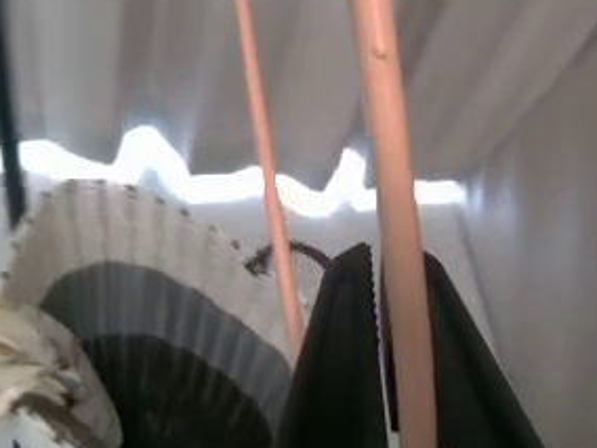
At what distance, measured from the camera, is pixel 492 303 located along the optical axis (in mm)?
1424

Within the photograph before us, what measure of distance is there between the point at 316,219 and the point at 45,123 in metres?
0.568

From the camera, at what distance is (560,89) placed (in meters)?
1.304

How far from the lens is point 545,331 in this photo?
4.140ft

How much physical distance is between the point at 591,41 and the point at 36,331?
42.19 inches

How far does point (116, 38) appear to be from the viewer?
1109mm

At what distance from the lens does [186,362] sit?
3.158ft

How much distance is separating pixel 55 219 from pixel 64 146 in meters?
0.522

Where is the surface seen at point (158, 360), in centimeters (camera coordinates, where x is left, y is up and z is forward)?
(19.9, -19.6, 96.0)

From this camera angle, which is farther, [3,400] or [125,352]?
[125,352]

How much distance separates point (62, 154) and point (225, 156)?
0.300 m

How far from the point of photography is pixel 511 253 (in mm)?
1386

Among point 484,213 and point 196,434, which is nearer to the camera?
point 196,434

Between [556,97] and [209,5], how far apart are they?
68.2 cm

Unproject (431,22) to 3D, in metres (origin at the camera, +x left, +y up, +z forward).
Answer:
(-0.216, 0.324, 1.116)

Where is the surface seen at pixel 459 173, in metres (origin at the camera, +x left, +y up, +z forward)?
(-0.352, 0.108, 1.485)

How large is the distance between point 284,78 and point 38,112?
17.10 inches

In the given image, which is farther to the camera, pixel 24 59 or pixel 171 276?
pixel 24 59

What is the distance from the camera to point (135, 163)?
1.316 m

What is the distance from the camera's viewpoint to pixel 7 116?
694 mm

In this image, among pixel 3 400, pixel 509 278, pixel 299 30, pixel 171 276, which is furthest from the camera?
pixel 509 278

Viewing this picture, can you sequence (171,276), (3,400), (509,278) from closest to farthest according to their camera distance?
(3,400) < (171,276) < (509,278)

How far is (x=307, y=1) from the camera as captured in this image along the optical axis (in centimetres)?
106.4
